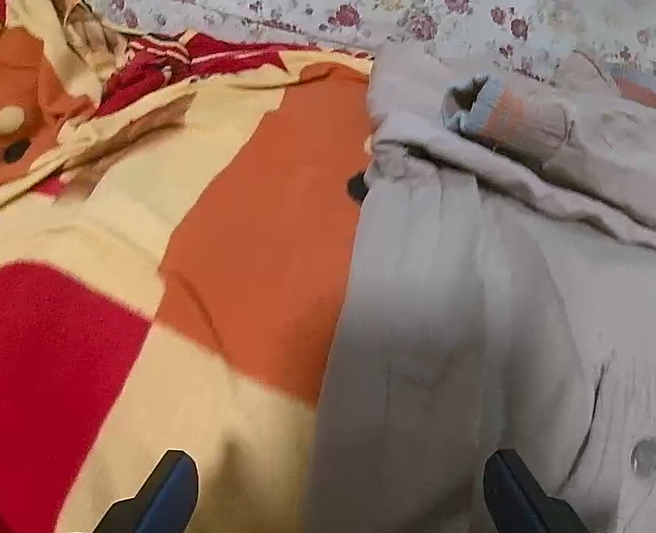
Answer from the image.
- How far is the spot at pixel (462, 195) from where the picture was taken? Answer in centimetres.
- Roughly 19 centimetres
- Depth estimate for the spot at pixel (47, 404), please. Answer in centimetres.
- Roughly 15 centimetres
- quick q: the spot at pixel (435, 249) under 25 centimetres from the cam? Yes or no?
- Yes
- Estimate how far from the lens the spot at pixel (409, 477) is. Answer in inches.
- Roughly 5 inches
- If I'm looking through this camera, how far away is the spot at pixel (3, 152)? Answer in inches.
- Roughly 12 inches
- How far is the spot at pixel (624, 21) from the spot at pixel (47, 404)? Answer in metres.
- Roughly 0.57 metres
